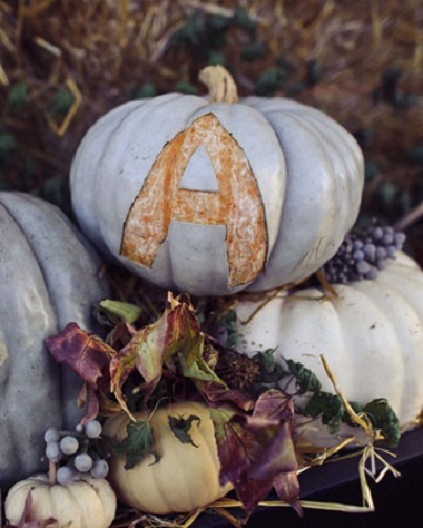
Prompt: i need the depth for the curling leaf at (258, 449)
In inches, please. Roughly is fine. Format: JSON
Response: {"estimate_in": 34}

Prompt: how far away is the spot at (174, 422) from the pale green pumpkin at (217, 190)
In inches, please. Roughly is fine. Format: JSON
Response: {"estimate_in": 9}

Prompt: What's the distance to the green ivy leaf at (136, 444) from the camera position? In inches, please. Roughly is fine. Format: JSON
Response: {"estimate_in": 36}

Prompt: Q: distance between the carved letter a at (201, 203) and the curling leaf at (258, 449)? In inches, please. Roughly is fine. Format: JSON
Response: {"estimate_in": 10}

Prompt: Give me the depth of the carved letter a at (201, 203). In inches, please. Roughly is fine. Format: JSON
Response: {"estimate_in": 38}

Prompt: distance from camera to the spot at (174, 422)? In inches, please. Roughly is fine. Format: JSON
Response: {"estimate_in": 37}

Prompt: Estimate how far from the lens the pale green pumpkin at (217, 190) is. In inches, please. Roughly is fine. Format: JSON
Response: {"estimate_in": 38}

